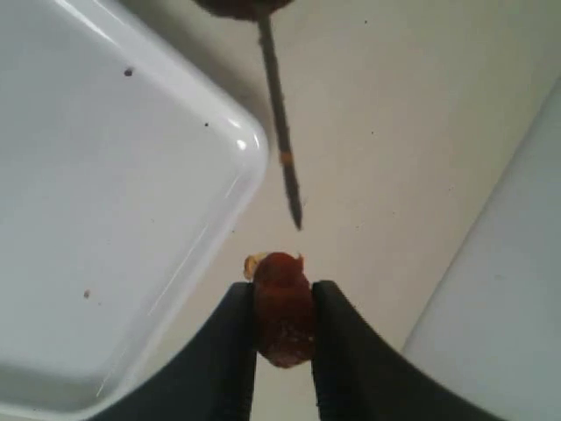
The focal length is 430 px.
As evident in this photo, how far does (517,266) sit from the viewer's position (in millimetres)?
370

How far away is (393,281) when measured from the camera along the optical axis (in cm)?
38.0

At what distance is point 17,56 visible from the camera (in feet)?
0.607

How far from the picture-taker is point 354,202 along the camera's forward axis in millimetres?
323

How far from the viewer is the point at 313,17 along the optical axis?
0.257 m

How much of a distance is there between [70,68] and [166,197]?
8.0cm

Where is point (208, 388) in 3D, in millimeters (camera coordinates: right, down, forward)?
(-11, 31, 69)

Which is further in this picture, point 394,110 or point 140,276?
point 394,110

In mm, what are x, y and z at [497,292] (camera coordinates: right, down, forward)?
(187, 85, 373)

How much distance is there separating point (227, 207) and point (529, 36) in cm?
30.8

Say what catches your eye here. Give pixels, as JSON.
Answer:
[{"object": "threaded date", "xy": [240, 8]}]

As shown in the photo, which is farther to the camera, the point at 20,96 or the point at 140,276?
the point at 140,276

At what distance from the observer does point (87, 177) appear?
0.215 m

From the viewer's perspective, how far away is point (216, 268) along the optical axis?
0.275 meters

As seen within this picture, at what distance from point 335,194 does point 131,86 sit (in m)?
0.158

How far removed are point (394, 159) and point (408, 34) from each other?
8.9 centimetres

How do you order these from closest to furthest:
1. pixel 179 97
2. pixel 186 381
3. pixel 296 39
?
pixel 186 381 < pixel 179 97 < pixel 296 39

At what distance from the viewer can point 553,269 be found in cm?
34.7
